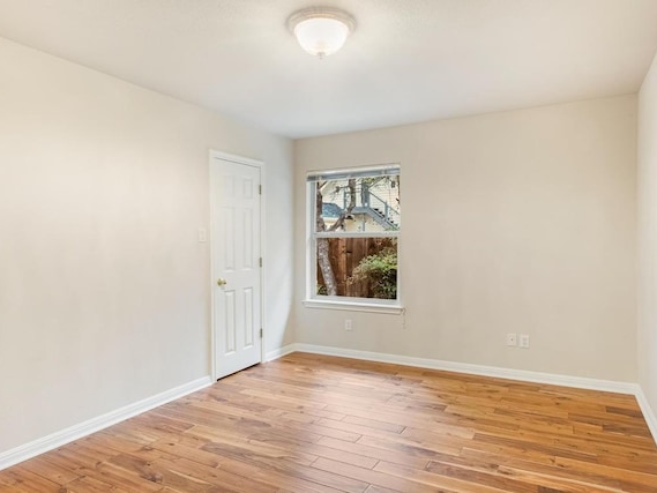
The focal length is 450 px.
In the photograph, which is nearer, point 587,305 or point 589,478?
point 589,478

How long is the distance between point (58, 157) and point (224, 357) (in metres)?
2.14

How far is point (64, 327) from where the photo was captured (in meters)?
2.74

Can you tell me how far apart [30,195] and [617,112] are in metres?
4.17

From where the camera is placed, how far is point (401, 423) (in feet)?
9.97

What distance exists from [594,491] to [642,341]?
1562 millimetres

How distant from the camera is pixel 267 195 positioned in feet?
15.1

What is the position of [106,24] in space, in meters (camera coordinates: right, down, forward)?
(-1.15, -1.15, 2.31)

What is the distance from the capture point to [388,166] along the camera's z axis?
14.8 feet

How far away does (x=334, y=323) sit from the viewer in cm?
482

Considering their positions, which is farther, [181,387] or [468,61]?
[181,387]

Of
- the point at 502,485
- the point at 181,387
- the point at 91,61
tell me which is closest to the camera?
the point at 502,485

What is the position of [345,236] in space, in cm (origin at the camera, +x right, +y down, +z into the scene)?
(19, -11, 487)

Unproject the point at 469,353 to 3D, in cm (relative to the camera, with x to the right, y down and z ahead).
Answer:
(129, 98, 416)

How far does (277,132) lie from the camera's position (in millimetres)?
4622

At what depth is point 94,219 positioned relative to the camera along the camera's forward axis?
9.55 feet

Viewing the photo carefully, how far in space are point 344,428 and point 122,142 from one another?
8.08ft

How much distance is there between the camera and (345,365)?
14.5ft

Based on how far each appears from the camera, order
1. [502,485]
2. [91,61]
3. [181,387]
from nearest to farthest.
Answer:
[502,485] → [91,61] → [181,387]

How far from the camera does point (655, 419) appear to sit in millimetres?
2846

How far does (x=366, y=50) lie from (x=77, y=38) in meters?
1.61

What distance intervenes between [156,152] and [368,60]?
171 centimetres

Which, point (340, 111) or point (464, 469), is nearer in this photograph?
point (464, 469)
